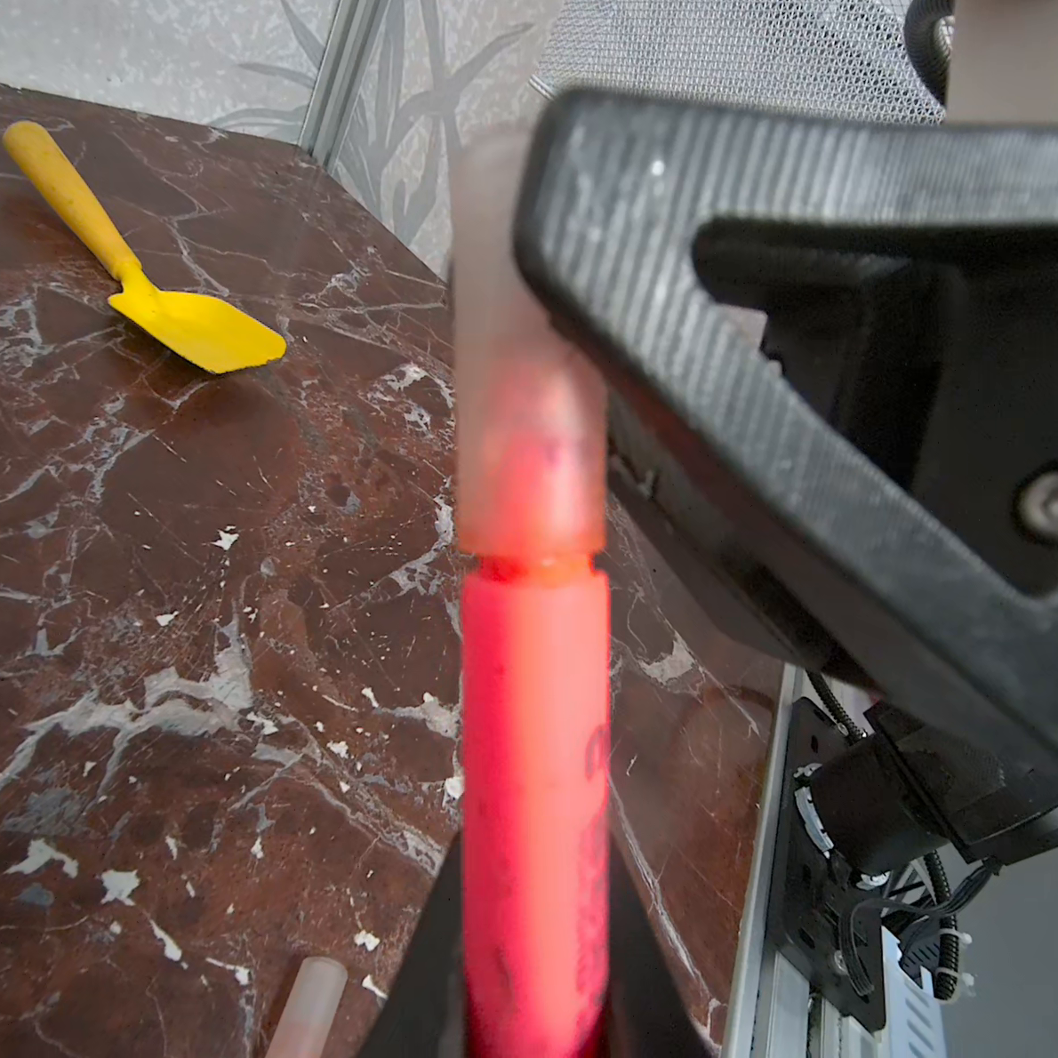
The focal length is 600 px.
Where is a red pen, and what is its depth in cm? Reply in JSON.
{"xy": [508, 944], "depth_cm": 5.7}
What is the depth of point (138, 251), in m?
0.392
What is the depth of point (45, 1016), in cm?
16.1
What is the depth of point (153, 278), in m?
0.383
